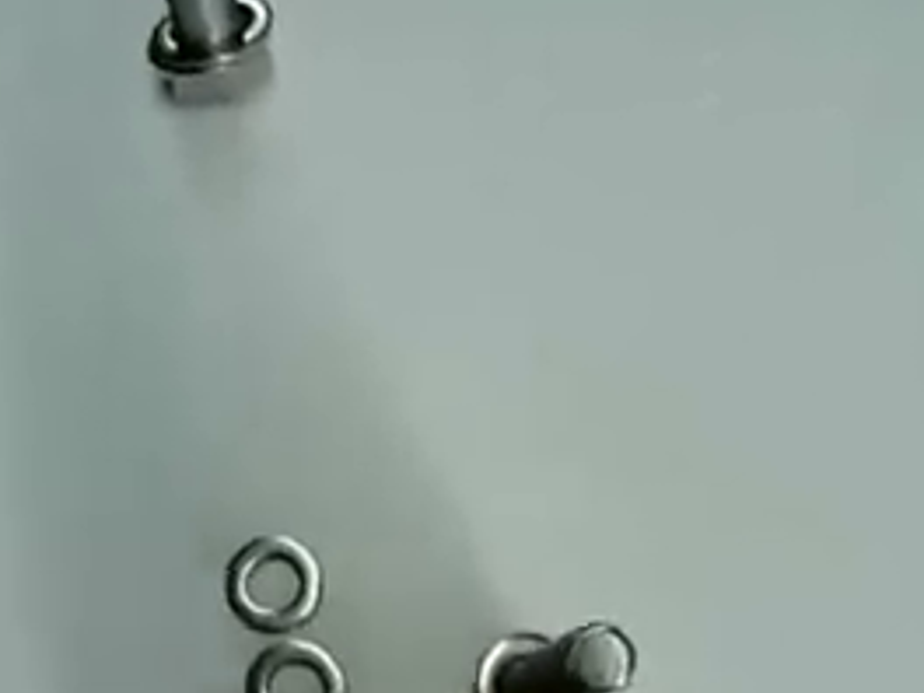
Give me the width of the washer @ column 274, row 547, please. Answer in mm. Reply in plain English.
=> The estimated width of the washer @ column 274, row 547 is 19 mm.
